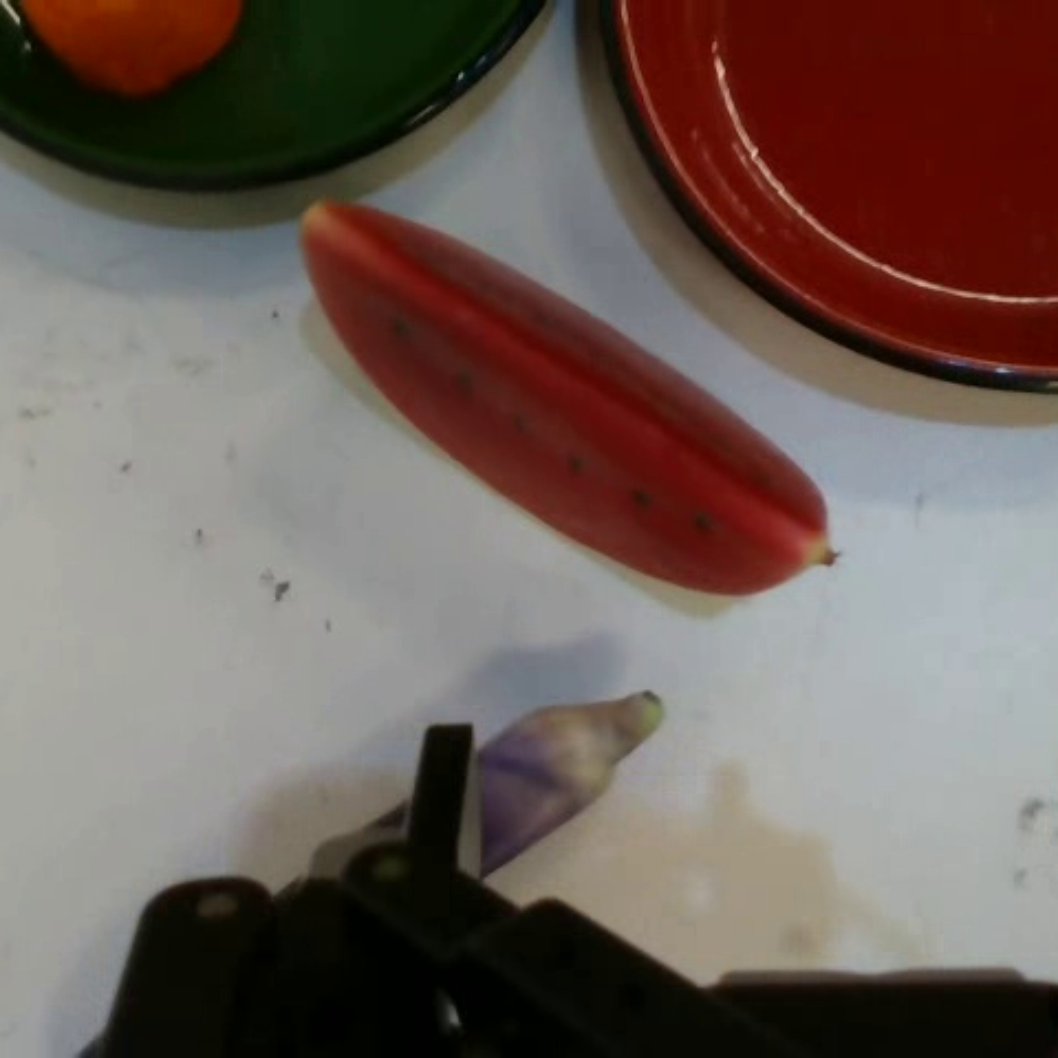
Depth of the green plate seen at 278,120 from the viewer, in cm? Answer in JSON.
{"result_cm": 40.4}
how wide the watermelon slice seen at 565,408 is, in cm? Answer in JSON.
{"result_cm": 5.8}
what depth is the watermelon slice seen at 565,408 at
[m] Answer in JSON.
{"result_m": 0.321}
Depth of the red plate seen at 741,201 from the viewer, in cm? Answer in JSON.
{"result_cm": 37.5}
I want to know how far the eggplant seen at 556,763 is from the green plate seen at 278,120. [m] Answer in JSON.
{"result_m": 0.210}
